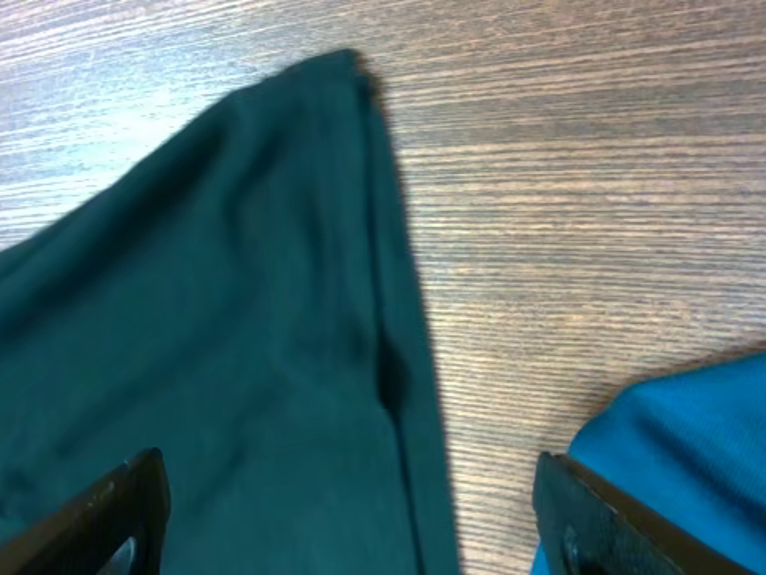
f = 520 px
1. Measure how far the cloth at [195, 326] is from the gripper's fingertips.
Looks like 14.0cm.
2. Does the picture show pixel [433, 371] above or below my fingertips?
Pixel [433, 371] appears above the fingertips in the picture.
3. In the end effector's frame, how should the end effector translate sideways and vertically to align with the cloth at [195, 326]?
Move the gripper 7.0cm left and 3.4cm down.
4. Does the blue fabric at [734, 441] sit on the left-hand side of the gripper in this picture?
No
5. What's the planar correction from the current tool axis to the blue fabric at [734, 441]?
You'd move 10.4cm right and 2.8cm down.
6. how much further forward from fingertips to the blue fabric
4.2cm more.
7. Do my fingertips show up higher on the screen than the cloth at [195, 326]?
No.
